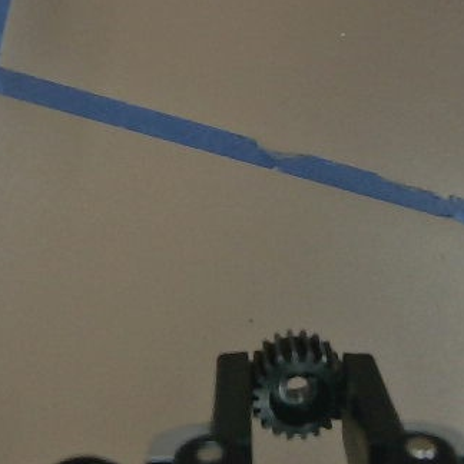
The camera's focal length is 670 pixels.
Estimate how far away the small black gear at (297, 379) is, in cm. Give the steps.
Actual size ≈ 2.0 cm
Opposite edges: (297, 335), (297, 434)
Size in pixels = 434 - 335 = 99 px
Distance from the camera = focal length · actual size / size in pixels = 670 · 2.0 / 99 = 13.5 cm
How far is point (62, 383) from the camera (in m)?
0.274
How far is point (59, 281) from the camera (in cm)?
26.5
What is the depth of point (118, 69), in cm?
25.1
